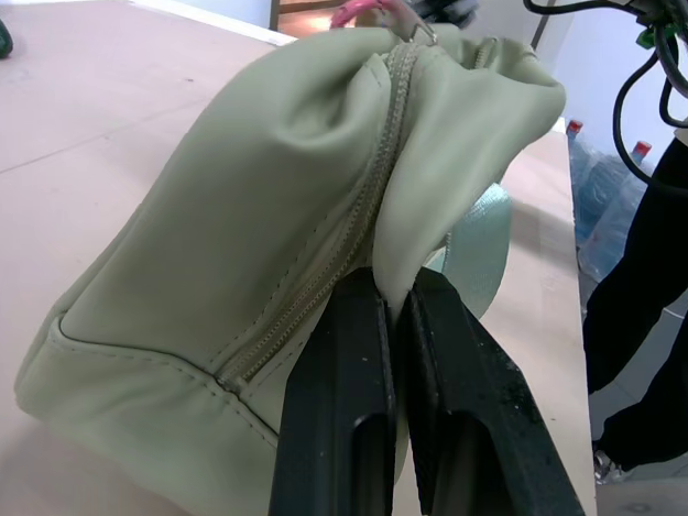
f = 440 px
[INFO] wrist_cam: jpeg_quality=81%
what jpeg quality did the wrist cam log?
81%
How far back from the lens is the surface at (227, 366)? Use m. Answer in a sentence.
That's 0.102 metres.
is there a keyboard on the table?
No, there's no keyboard on the table.
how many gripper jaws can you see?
Two jaws
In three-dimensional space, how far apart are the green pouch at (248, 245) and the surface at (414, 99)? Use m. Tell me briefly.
Estimated: 0.046 metres.
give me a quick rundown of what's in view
A black gripper is pinching a pale green bag with a zipper above a light pinkish tabletop. On the right, someone in dark trousers is standing near large clear plastic bottles with red caps on a tiled floor. Black cables hang in the top right corner.
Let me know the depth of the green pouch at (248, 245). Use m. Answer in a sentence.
I'd say 0.090 metres.
